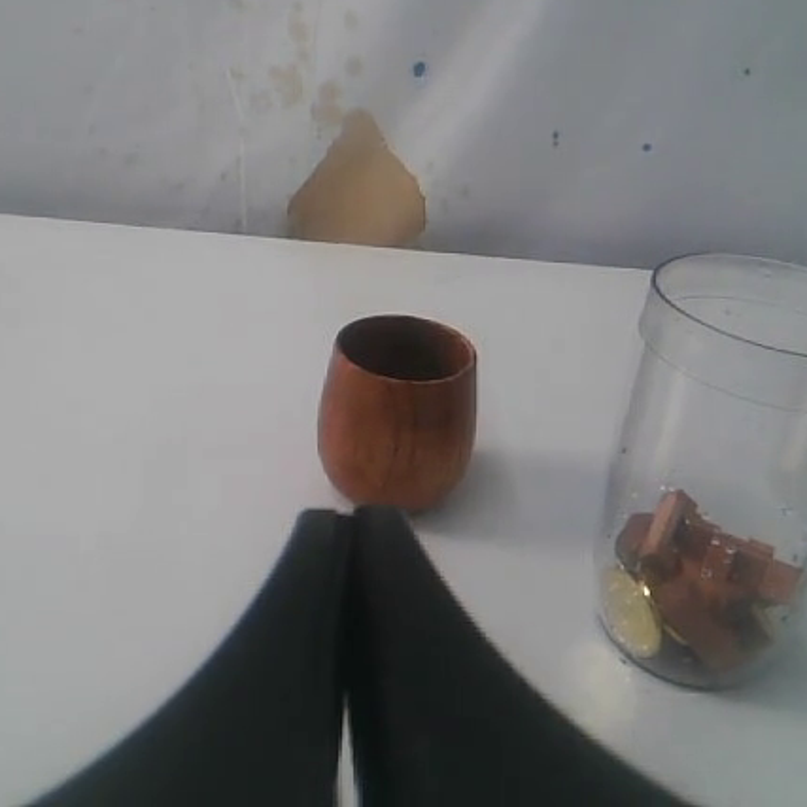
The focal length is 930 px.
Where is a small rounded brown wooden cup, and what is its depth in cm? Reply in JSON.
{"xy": [397, 409], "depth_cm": 39.8}
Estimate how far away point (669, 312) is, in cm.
30.3
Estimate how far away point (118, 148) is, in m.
0.754
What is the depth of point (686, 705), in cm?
34.9
